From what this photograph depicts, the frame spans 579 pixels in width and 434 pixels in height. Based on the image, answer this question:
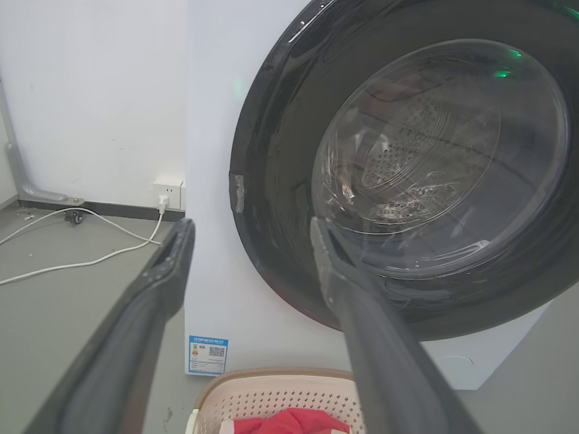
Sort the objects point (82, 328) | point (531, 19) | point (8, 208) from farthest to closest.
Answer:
point (8, 208), point (82, 328), point (531, 19)

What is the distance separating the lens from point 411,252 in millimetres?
470

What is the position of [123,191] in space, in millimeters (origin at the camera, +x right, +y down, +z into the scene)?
(-610, -94, 1032)

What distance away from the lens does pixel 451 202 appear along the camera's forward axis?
45.9 cm

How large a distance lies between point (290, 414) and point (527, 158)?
1.746 feet

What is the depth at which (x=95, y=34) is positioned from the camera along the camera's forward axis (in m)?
0.743

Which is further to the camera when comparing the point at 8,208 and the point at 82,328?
the point at 8,208

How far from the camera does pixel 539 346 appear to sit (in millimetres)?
838

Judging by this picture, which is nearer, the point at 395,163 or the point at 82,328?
the point at 395,163

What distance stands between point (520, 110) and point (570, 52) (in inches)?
3.04

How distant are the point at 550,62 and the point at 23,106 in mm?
1234

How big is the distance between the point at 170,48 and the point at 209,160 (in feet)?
2.124

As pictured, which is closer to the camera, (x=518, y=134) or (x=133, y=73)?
(x=518, y=134)

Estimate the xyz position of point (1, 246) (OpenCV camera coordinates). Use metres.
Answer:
(-0.907, 0.097, 0.827)

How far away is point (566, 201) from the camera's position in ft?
1.284

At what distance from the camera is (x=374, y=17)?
10.62 inches

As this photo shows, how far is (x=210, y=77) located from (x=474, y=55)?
0.916 ft

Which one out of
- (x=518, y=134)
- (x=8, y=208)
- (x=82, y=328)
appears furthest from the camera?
(x=8, y=208)

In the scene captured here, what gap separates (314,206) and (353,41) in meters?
0.191

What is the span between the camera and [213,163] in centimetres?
35.2

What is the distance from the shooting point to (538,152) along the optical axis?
1.263 ft

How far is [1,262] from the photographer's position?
774mm

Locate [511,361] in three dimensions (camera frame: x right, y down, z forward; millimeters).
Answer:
(552, 362, 778)
